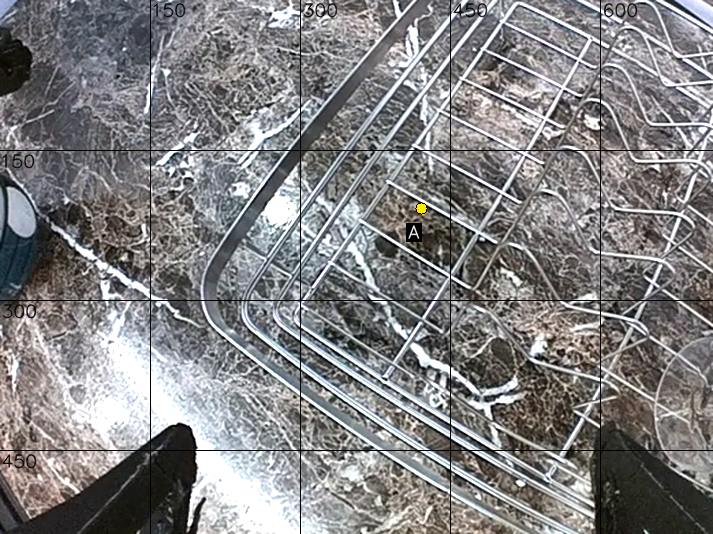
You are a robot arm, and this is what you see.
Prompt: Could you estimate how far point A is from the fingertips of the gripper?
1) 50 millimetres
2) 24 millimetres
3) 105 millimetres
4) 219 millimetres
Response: 4) 219 millimetres

